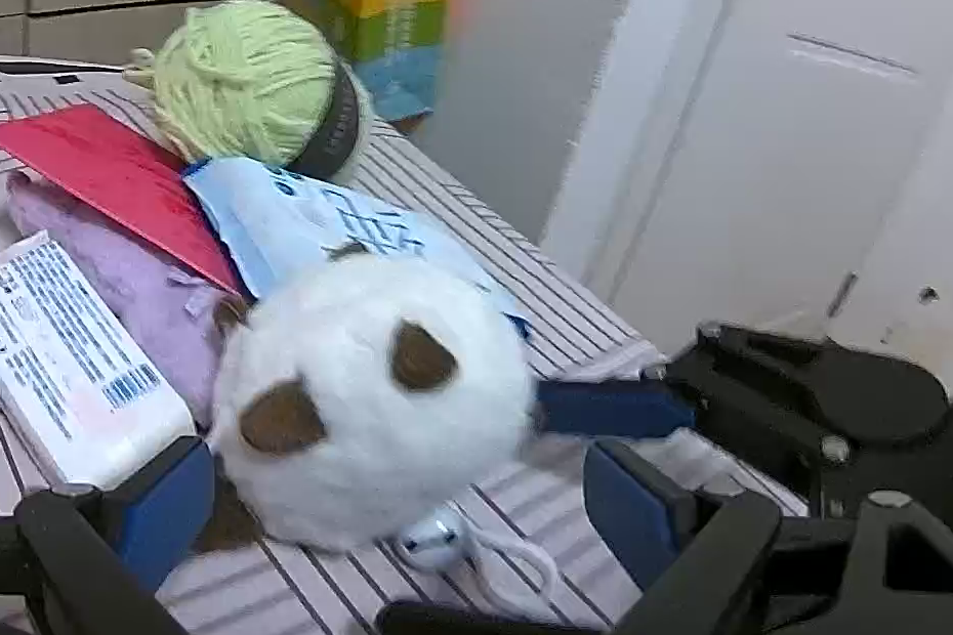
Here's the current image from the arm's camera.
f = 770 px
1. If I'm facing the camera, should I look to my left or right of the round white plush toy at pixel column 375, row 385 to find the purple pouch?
Right
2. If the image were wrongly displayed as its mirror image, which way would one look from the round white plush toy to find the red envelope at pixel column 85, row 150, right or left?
Right
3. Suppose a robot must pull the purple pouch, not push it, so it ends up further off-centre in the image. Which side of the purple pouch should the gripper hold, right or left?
Left
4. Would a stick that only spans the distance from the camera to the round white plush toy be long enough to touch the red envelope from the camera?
No
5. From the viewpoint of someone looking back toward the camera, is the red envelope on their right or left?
Right
